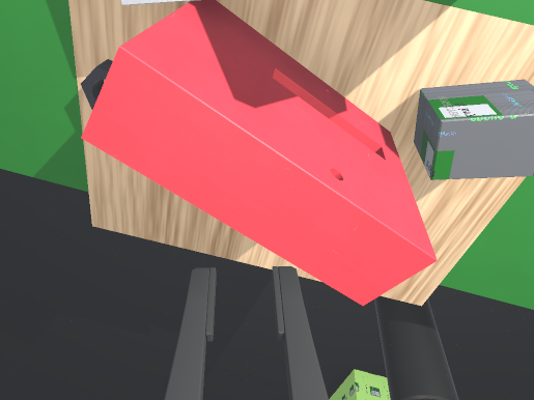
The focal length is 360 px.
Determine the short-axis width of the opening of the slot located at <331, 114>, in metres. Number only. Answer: 0.019
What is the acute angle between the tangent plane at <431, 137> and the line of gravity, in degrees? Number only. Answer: 0
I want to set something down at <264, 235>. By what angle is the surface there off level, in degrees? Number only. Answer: 0
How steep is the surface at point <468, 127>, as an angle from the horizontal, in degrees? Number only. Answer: 0
